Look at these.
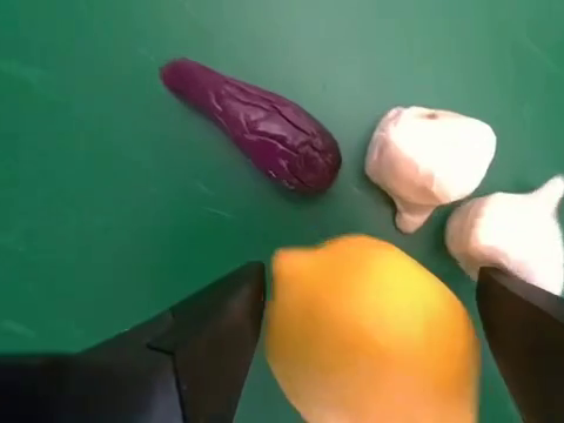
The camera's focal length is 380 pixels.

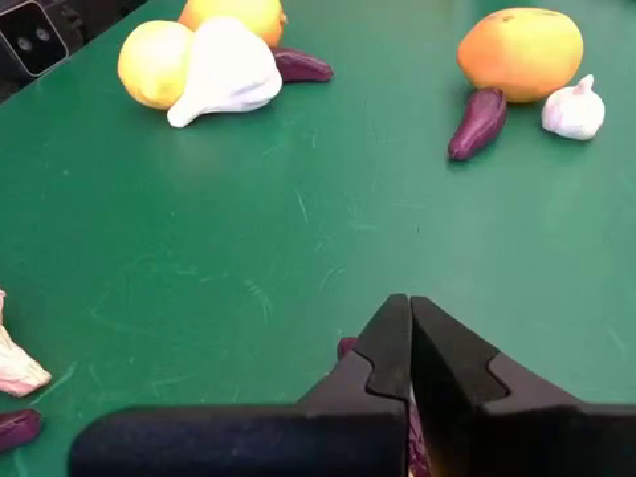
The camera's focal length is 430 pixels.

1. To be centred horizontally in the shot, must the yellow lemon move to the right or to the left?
right
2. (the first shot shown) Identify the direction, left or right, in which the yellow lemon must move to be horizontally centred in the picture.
left
